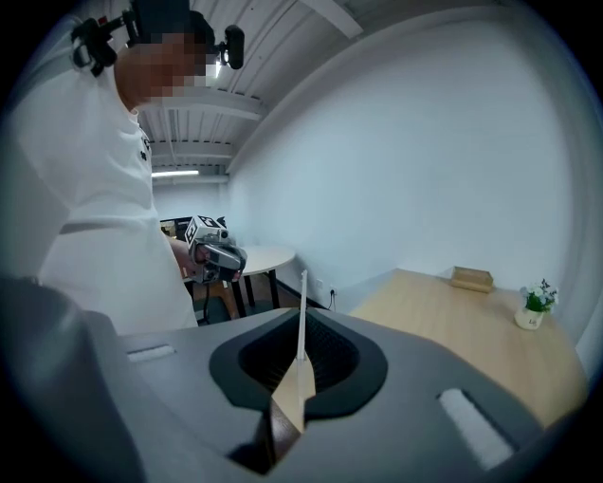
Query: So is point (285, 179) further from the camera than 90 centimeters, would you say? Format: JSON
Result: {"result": true}
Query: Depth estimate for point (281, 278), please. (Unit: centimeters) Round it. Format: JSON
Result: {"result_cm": 231}
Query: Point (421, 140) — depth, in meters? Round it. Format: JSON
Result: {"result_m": 0.59}
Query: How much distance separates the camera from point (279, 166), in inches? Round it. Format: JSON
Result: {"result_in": 71}
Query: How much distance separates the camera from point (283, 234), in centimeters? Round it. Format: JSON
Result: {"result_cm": 199}
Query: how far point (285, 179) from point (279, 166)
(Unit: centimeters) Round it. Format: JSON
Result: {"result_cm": 26}
